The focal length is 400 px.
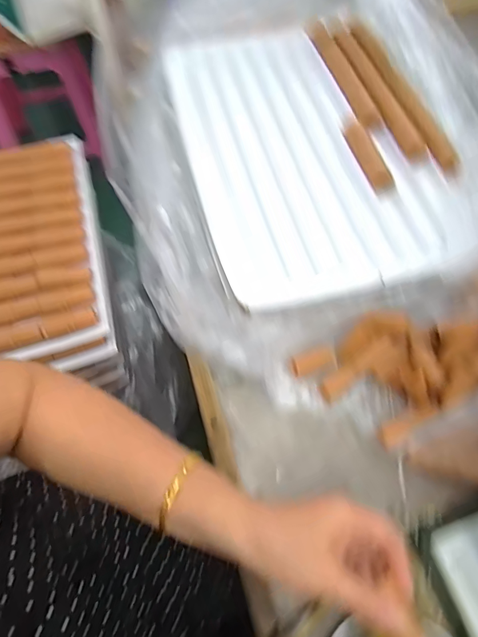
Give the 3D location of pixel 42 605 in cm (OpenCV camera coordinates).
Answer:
(-13.8, 20.2, 28.5)

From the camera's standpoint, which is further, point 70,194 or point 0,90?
point 0,90

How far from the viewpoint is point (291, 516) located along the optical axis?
0.911 feet

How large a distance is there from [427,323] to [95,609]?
39.7cm

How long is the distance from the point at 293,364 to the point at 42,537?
0.906 ft

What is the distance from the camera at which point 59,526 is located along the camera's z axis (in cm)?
38.5

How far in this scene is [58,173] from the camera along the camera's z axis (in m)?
0.536

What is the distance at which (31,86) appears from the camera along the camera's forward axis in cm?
148.8

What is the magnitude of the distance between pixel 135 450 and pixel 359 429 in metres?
0.236

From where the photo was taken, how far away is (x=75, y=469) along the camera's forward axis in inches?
11.57

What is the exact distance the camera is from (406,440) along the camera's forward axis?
398 millimetres

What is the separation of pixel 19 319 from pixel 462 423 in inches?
18.59

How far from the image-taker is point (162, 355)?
0.822 m

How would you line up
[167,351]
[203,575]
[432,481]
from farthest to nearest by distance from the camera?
[167,351] → [203,575] → [432,481]

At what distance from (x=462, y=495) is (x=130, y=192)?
1.640 ft

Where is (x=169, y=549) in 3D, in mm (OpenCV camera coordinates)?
(-76, 254, 444)

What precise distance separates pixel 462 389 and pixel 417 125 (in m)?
0.309

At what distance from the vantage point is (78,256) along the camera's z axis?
19.34 inches

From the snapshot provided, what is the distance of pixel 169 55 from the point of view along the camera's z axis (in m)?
0.596

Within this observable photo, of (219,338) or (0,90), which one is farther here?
(0,90)

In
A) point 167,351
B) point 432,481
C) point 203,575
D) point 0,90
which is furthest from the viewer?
point 0,90

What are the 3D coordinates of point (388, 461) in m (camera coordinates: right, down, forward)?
(0.146, 0.140, 0.395)
